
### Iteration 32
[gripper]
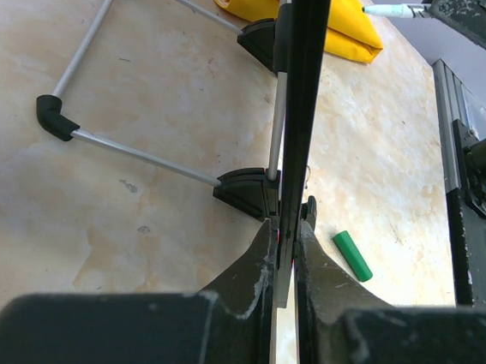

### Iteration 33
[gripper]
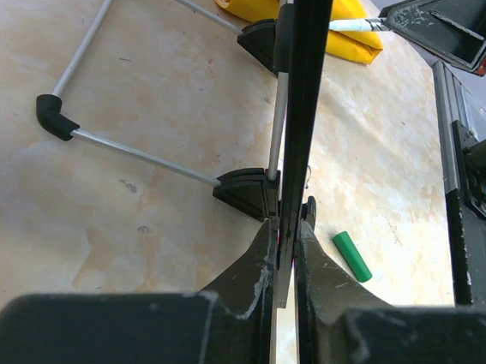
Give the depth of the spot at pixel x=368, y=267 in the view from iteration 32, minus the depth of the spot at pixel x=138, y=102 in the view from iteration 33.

1.6 in.

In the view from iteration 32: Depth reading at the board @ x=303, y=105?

Roughly 3.2 in.

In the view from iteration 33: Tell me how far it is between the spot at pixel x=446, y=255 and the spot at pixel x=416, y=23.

Roughly 9.5 in.

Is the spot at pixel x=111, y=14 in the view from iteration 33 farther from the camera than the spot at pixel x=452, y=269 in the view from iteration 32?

No.

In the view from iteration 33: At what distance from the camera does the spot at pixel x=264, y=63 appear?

Roughly 13.0 in.

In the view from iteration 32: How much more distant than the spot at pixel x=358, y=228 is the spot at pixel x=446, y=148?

Roughly 8.7 in.

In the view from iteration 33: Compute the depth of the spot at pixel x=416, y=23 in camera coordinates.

Roughly 10.8 in.

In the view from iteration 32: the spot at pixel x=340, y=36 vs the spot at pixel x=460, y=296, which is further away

The spot at pixel x=340, y=36.

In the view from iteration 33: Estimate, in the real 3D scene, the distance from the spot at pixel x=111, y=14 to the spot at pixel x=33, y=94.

Roughly 3.6 in.

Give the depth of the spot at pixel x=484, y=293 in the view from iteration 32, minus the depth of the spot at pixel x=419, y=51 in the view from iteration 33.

-13.7 in.

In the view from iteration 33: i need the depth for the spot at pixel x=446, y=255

Roughly 14.7 in.

